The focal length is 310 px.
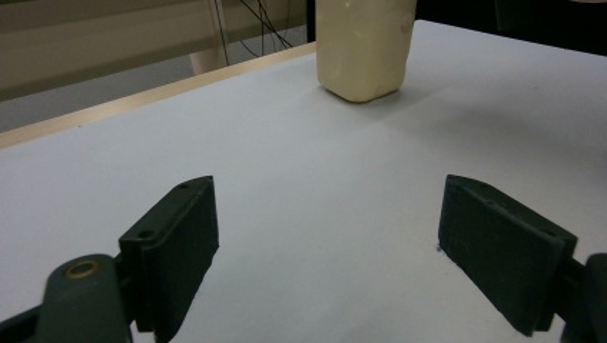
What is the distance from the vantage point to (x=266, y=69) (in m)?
0.45

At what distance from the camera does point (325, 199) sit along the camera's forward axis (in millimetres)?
238

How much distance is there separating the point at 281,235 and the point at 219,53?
166.8 centimetres

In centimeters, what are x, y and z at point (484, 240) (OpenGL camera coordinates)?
(4.8, -1.8, -8.2)

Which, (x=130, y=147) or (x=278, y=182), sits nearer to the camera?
(x=278, y=182)

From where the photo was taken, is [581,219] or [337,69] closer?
[581,219]

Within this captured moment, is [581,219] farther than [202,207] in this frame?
Yes

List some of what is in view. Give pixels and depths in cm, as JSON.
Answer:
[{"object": "holder", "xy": [364, 46], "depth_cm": 30.2}]

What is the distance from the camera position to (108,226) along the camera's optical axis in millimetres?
226

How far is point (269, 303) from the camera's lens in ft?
0.58

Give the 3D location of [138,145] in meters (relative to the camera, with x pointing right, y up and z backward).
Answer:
(-0.165, 0.027, -0.308)

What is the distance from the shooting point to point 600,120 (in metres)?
0.31

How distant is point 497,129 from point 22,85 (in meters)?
1.69

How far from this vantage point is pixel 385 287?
180 mm

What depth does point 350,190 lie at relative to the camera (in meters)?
0.24

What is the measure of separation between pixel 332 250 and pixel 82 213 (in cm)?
19.4

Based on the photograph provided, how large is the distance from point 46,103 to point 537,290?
93.37 inches

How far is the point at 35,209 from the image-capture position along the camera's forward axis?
0.24 meters
